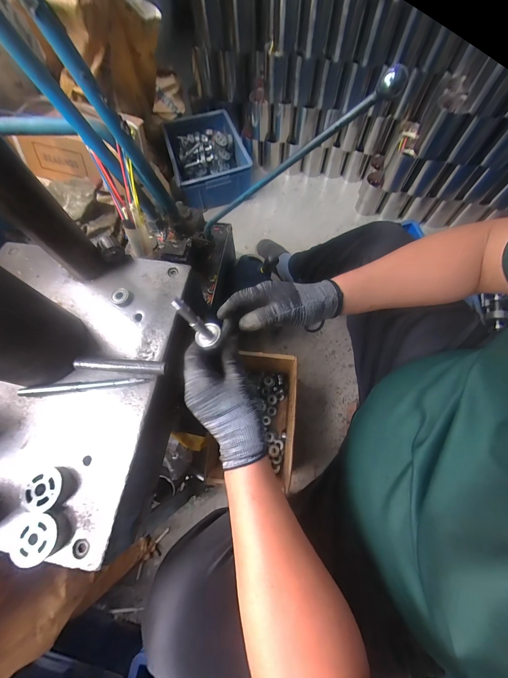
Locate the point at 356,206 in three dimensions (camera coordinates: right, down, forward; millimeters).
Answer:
(418, -540, 1055)

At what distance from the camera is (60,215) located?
14.92 inches

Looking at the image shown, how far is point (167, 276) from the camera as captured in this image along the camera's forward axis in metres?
0.470

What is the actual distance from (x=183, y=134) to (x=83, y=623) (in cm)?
151.6

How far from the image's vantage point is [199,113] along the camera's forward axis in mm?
1091

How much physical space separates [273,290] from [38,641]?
67.7cm

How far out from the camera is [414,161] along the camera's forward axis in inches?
33.35

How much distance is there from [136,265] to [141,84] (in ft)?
2.459

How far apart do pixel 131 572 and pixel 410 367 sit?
2.656ft

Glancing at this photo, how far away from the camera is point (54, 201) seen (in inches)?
14.35

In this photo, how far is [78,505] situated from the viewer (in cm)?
34.3

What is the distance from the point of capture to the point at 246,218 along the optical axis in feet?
3.283

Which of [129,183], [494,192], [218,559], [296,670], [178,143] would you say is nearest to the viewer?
[296,670]

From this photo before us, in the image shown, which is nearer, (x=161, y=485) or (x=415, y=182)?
(x=161, y=485)

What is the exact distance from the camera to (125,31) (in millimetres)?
654

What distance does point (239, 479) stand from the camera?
28.2cm

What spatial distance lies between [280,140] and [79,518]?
1.299 m

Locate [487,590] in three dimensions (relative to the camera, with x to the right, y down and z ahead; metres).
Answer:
(0.158, 0.169, 0.175)

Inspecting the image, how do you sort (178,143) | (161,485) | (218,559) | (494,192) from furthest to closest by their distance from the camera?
1. (178,143)
2. (494,192)
3. (161,485)
4. (218,559)

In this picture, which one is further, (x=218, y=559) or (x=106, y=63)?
(x=106, y=63)

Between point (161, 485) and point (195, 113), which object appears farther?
point (195, 113)

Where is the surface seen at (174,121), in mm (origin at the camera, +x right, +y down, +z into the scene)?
(-322, -881, 1051)

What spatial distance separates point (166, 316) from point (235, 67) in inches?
40.98
